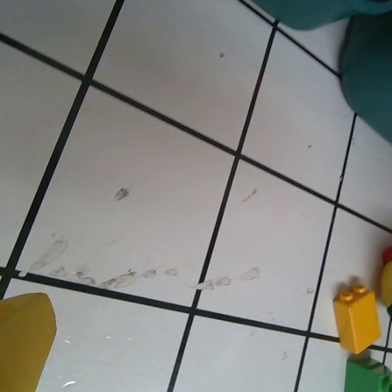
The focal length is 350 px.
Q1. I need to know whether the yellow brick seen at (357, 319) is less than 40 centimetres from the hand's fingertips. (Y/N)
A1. Y

